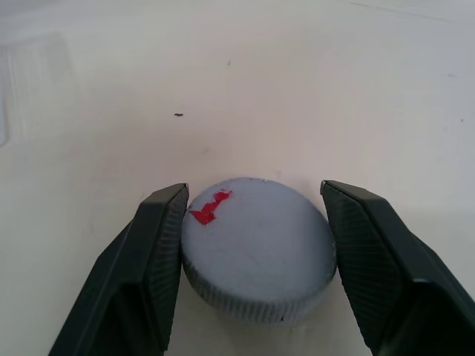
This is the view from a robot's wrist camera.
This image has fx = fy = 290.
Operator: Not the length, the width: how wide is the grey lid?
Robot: My estimate is 4.4 cm.
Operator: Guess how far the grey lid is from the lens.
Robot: The depth is 7.8 cm.
